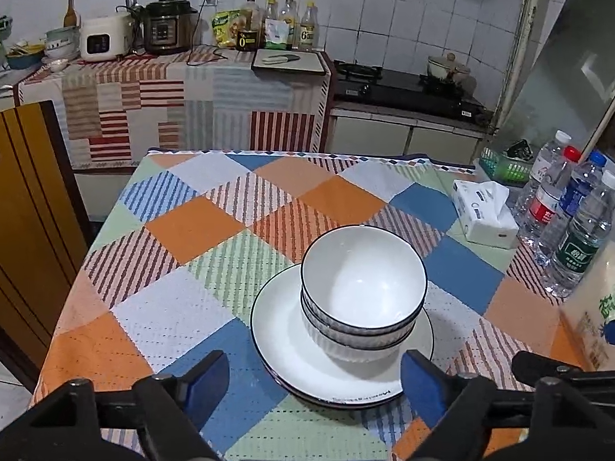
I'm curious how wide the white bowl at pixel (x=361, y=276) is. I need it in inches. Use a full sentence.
The white bowl at pixel (x=361, y=276) measures 4.6in across.
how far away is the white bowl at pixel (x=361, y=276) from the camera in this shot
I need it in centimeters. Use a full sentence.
The distance from the camera to the white bowl at pixel (x=361, y=276) is 36.4cm.
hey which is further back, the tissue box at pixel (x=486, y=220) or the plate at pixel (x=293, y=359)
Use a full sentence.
Of the tissue box at pixel (x=486, y=220) and the plate at pixel (x=293, y=359), the one with the larger depth is the tissue box.
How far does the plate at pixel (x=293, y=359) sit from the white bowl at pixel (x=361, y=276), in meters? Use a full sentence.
The actual distance between the white bowl at pixel (x=361, y=276) and the plate at pixel (x=293, y=359) is close to 0.114m.
